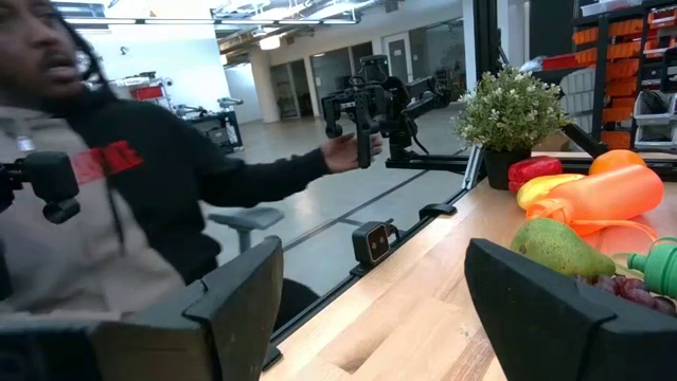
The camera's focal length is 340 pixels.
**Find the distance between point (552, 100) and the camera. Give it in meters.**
0.575 m

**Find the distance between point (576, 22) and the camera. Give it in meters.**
2.274 m

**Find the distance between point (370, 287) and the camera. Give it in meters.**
0.430 m

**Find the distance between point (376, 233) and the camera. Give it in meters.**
0.471 m

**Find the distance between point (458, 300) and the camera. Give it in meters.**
0.375 m

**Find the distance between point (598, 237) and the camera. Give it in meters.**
0.441 m

